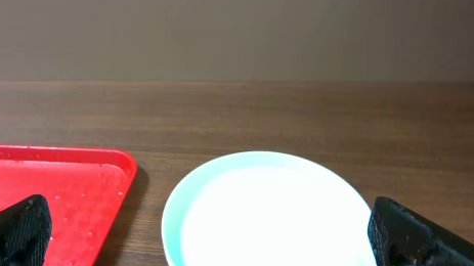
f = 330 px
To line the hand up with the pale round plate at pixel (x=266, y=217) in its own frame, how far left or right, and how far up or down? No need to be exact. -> right by 5 cm, down by 18 cm
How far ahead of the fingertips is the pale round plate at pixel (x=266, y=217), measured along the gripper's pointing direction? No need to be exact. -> 17 cm
